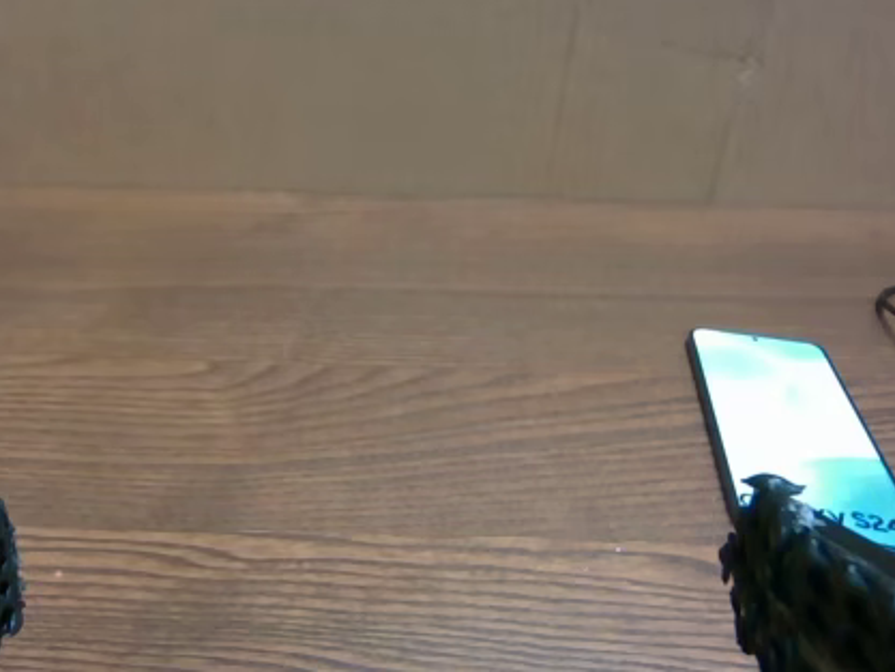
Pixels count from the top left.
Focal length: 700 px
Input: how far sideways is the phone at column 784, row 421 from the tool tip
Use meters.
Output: 0.218 m to the right
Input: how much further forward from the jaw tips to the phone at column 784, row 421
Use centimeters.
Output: 21.4 cm
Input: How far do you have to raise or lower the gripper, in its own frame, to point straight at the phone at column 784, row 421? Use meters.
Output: 0.143 m down
